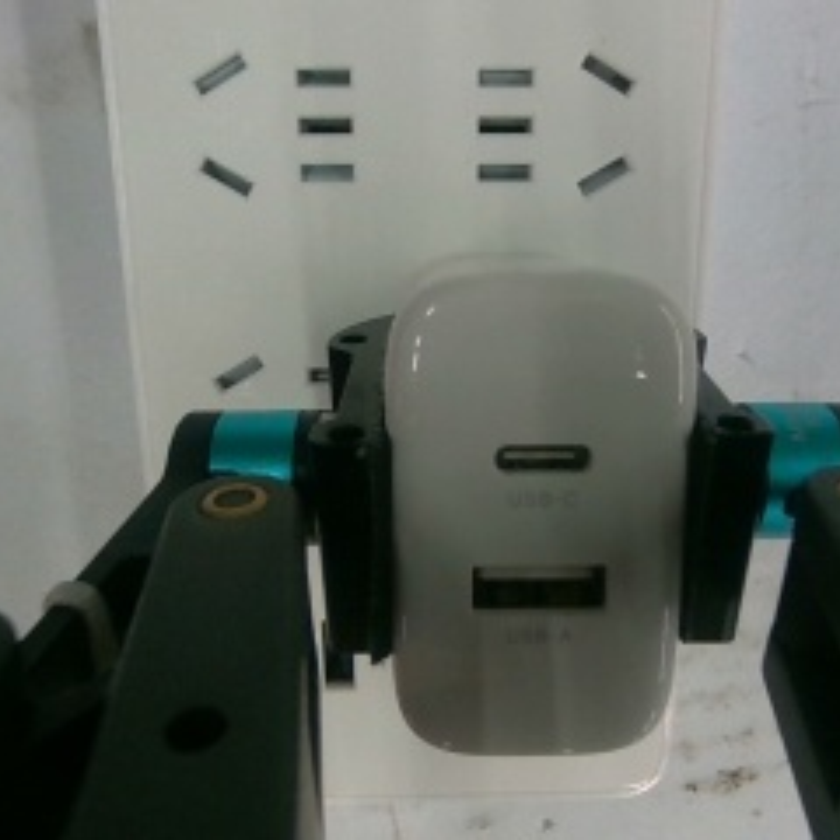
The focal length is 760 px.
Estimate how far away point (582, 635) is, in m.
0.082
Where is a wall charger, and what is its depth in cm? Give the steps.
Pixel: (537, 348)
Edge pixels: (540, 260), (540, 754)
Apparent size = 754 - 260 = 494 px
Actual size ≈ 5.3 cm
Distance = focal length · actual size / apparent size = 760 · 5.3 / 494 = 8.2 cm
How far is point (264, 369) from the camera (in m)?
0.115
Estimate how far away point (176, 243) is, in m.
0.110
